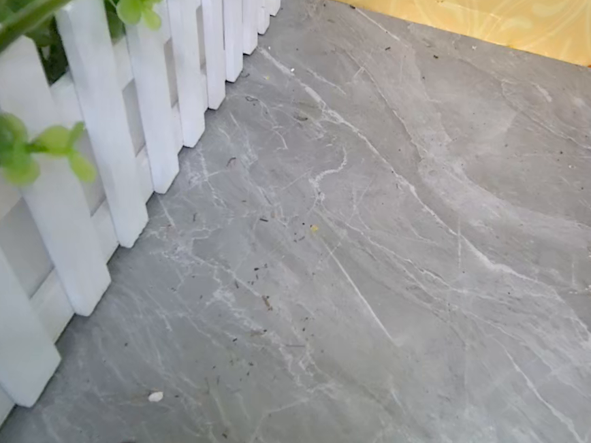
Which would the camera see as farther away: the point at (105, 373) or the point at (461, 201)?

the point at (461, 201)

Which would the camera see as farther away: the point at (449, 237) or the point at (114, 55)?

the point at (449, 237)

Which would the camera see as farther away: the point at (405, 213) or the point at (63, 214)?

the point at (405, 213)

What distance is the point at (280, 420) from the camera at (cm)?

18.7 centimeters

